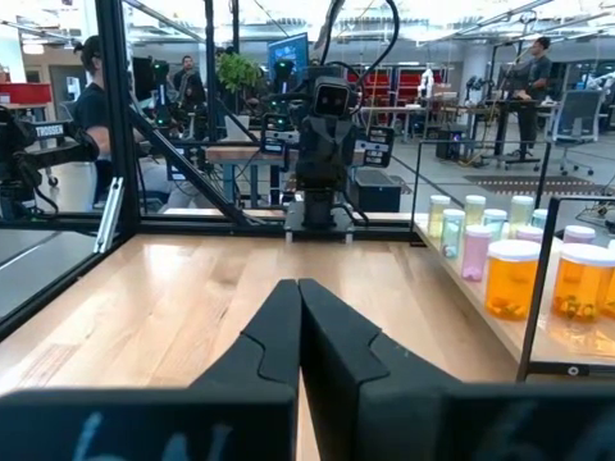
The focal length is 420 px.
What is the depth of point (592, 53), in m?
4.34
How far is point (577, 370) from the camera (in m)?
0.33
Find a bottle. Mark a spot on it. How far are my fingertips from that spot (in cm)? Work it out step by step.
Where the fingertips would meet: pixel (305, 298), depth ≈ 10.9 cm
Bottle: pixel (452, 215), depth ≈ 53.5 cm
Forward = object depth - fingertip depth = 53.5 - 10.9 = 42.6 cm
Right of the fingertips ≈ 23.2 cm
Down from the fingertips ≈ -3.4 cm
Total distance = √(forward² + right² + down²) = √(42.6² + 23.2² + (-3.4)²) = 48.6 cm
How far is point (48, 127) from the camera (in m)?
0.92
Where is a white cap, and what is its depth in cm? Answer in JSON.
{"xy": [590, 255], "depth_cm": 37.5}
